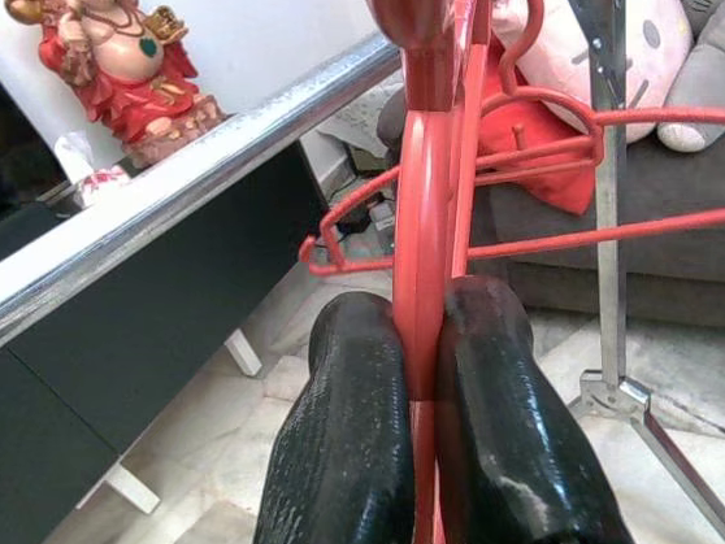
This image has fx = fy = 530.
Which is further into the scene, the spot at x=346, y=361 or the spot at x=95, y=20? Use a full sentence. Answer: Given the spot at x=346, y=361 and the spot at x=95, y=20, the farther one from the lens is the spot at x=95, y=20.
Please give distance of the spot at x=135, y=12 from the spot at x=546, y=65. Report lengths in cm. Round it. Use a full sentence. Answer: The segment joining the spot at x=135, y=12 and the spot at x=546, y=65 has a length of 90 centimetres.
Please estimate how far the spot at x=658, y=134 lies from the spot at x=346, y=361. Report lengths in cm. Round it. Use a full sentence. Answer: The distance from the spot at x=658, y=134 to the spot at x=346, y=361 is 88 centimetres.
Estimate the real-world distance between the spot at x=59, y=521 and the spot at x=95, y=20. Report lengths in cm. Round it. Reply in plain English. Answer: Straight-line distance, the spot at x=59, y=521 to the spot at x=95, y=20: 95 centimetres.
